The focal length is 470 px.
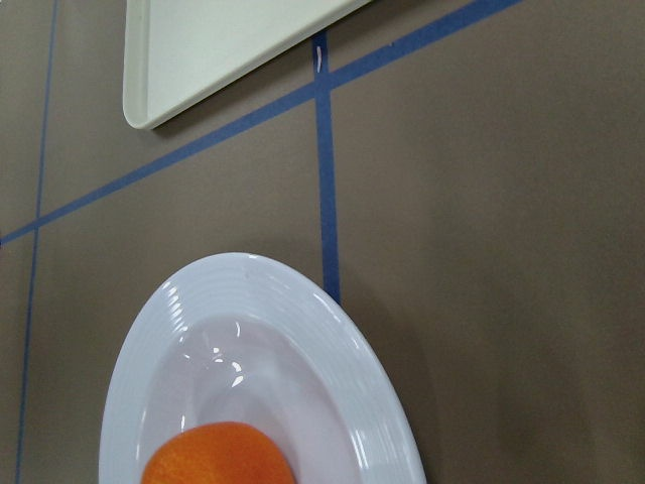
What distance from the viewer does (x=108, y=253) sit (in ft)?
1.27

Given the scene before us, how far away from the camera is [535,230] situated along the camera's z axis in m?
0.17

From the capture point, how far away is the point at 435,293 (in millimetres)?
195

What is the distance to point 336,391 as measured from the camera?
0.18 metres

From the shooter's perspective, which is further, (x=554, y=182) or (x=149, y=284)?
(x=149, y=284)

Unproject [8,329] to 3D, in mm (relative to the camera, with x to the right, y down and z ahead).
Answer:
(-355, 100, 522)

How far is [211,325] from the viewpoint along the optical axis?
24.3 cm

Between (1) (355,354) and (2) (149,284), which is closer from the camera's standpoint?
(1) (355,354)

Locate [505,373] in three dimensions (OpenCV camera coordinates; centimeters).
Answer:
(6.7, 4.9, 17.3)

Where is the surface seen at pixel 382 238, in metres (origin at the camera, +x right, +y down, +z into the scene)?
(0.027, -0.001, 0.215)

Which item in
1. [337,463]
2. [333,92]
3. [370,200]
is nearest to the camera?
[337,463]

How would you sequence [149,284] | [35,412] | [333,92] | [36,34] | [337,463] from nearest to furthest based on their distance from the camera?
[337,463]
[333,92]
[149,284]
[35,412]
[36,34]

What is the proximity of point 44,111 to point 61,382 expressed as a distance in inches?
12.17

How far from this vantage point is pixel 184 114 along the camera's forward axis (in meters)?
0.34

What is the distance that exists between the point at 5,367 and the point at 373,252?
1.625 feet

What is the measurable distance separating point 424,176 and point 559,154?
54 mm

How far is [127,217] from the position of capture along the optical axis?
0.37m

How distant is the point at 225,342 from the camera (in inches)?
9.52

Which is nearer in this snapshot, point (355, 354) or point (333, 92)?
point (355, 354)

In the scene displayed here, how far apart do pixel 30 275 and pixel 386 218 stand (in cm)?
44.5

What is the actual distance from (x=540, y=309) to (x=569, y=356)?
18 mm

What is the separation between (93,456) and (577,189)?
15.18 inches

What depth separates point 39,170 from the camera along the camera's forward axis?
51.8cm
